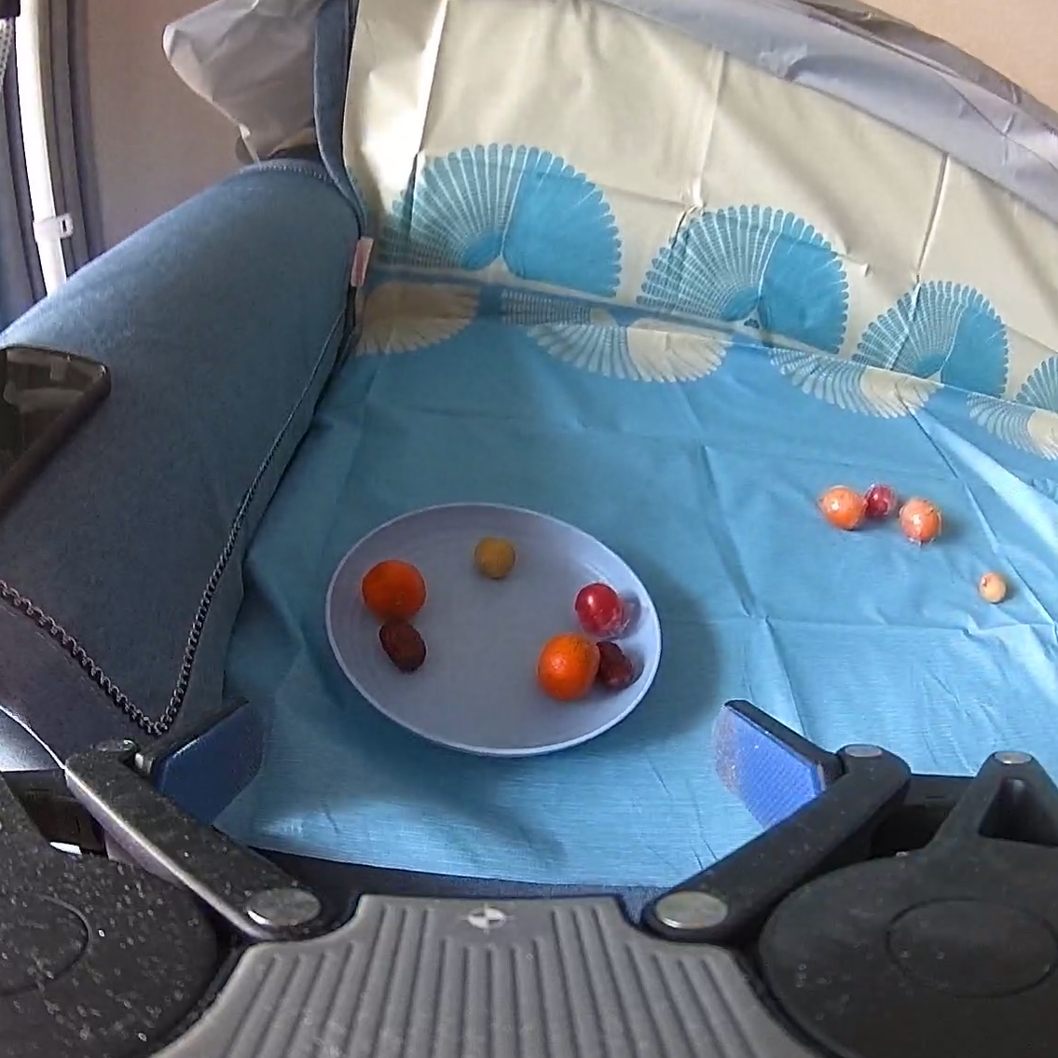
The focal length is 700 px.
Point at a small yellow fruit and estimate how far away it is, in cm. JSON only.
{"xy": [493, 552], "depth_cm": 45.2}
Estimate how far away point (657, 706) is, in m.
0.397
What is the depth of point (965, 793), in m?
0.076
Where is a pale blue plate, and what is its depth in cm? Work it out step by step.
Location: (477, 699)
Edges: (326, 600), (658, 660)
Apparent span = √((658 - 326)² + (660 - 600)²) = 337 px
Physical span ≈ 19.7 cm
Distance from the camera = focal length × physical span / apparent span = 700 × 19.7 / 337 = 40.9 cm
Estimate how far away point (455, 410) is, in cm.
61.3
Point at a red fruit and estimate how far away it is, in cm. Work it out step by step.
Location: (597, 607)
Edges: (591, 583), (608, 636)
Apparent span = √((608 - 591)² + (636 - 583)²) = 56 px
Physical span ≈ 3.4 cm
Distance from the camera = focal length × physical span / apparent span = 700 × 3.4 / 56 = 42.5 cm
